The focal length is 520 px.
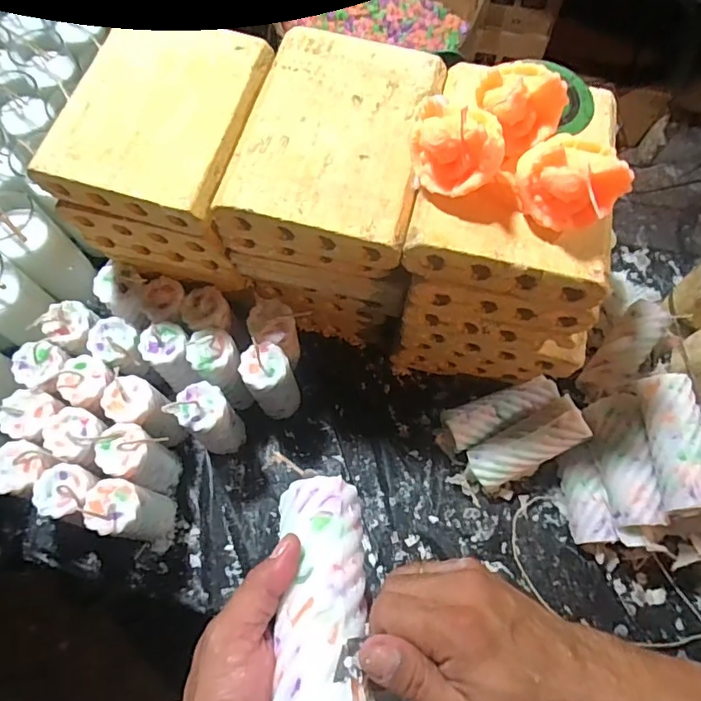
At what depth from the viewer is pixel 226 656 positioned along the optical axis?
259 millimetres

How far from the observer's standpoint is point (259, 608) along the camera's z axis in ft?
0.91

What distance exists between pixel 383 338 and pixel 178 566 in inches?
14.67

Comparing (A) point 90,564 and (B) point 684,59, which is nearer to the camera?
(A) point 90,564

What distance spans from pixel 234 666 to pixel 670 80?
2082 mm

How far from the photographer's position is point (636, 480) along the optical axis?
21.41 inches

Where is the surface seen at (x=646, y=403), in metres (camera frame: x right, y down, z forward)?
(0.315, 0.057, 0.553)

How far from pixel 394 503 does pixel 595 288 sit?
34.8 cm

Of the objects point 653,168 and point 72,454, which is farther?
point 653,168

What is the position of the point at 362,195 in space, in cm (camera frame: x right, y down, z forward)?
(1.0, -12.8, 42.9)

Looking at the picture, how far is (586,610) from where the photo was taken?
580 millimetres

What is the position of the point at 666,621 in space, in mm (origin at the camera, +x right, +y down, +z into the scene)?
(349, 299, 575)

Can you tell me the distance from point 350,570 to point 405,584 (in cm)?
3.3

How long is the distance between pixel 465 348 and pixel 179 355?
30.9 cm

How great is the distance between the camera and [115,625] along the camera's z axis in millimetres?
1207

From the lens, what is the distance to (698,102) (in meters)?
1.68

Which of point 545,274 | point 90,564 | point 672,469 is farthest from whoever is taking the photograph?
point 90,564

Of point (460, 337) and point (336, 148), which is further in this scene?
point (460, 337)

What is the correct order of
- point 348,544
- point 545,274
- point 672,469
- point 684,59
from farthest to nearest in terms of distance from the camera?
point 684,59, point 672,469, point 545,274, point 348,544

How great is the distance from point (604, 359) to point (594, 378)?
2.7 cm

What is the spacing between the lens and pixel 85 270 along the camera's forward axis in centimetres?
69.3

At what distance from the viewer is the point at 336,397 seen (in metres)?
0.68

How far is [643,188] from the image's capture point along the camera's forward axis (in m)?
1.71
